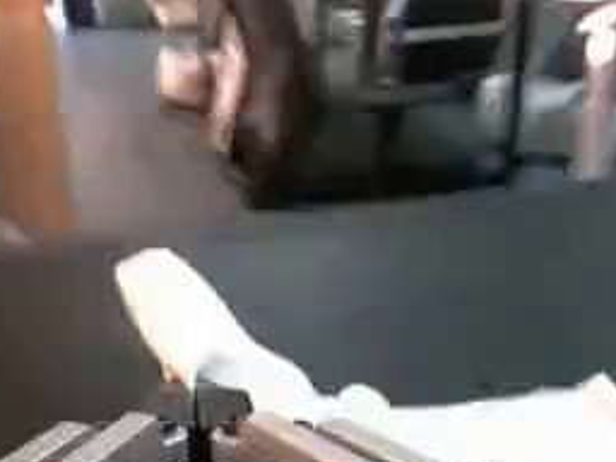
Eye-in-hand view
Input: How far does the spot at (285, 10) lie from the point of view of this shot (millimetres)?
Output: Roughly 1636mm from the viewpoint.
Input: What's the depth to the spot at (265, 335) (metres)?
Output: Around 0.499m.
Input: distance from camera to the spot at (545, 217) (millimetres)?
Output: 655mm, roughly.
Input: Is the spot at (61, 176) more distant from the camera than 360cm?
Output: Nope.
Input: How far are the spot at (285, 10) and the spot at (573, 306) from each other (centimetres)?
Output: That's roughly 122.8cm.
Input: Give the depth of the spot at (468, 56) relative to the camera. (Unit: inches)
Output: About 162.5in.
